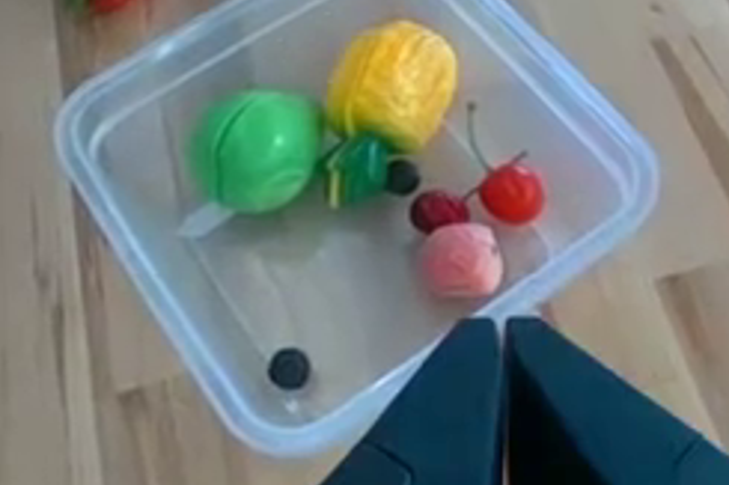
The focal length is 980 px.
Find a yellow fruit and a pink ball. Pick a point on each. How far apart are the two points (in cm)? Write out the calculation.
Yellow fruit: pixel (394, 75), depth ≈ 39.2 cm
Pink ball: pixel (462, 263), depth ≈ 37.4 cm
Offset in the image plane ≈ 7.8 cm
Depth offset = 39.2 − 37.4 = 1.8 cm
Straight-line distance = √(offset in the image plane² + depth offset²) = √(7.8² + 1.8²) = 8.0 cm
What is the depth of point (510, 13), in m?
0.449
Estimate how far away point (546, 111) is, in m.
0.426
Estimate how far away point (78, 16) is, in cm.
46.3
